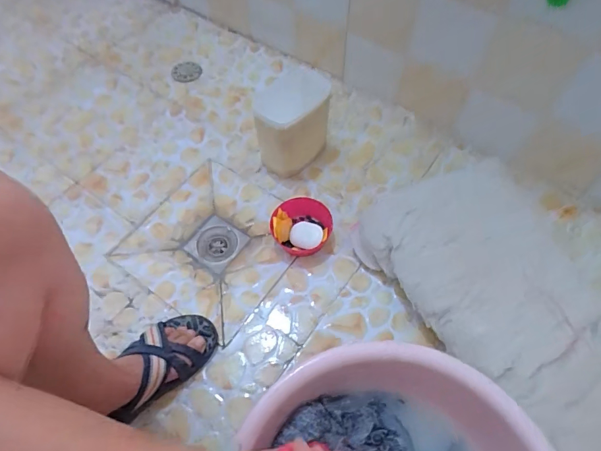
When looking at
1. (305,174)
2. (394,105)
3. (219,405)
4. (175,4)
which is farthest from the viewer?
(175,4)

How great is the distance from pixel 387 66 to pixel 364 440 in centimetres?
74.1

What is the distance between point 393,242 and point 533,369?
276 millimetres

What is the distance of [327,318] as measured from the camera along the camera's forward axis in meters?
0.712

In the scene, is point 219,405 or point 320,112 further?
point 320,112

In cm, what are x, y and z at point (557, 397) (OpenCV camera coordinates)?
(35.5, 23.8, 55.6)

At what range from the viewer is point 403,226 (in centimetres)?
70.6

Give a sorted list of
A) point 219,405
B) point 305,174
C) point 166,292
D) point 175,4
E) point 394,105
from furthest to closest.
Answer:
point 175,4
point 394,105
point 305,174
point 166,292
point 219,405

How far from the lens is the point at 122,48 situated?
1.045 metres

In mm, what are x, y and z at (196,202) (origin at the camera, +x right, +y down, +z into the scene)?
(-216, -47, 831)

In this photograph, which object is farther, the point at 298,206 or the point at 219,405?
the point at 298,206

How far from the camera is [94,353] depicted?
1.673 ft

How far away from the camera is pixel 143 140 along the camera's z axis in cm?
90.7

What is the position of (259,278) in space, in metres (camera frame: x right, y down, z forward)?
(-0.075, 0.098, 0.746)

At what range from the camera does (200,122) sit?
940 mm

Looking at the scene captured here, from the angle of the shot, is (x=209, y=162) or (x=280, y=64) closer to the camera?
(x=209, y=162)

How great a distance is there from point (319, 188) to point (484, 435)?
511 millimetres

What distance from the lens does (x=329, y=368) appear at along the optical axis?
529 mm

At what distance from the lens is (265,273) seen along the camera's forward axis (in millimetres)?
752

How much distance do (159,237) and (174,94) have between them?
1.292ft

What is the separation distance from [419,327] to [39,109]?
1000mm

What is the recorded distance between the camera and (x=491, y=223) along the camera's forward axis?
70.0 cm

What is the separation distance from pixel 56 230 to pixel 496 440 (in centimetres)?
59.5
